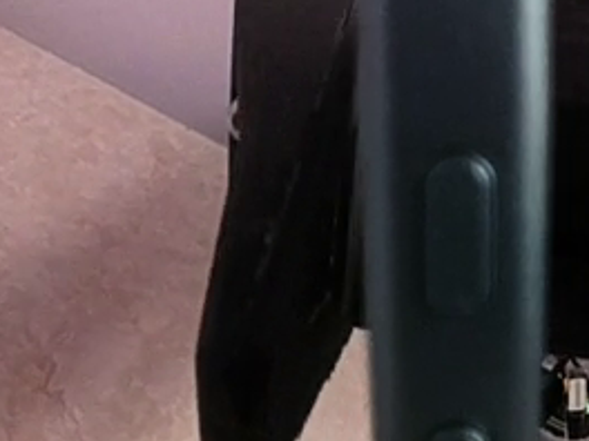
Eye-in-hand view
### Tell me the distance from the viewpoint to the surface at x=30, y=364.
44.2 centimeters.

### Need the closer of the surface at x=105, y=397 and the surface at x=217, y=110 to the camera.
The surface at x=105, y=397.

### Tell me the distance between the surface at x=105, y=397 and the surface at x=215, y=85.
46.4 centimeters.

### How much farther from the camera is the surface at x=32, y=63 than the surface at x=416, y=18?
72.0 centimeters.

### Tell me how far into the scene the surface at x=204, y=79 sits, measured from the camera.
84.1 centimeters.

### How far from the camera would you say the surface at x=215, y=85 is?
84.0 centimeters.

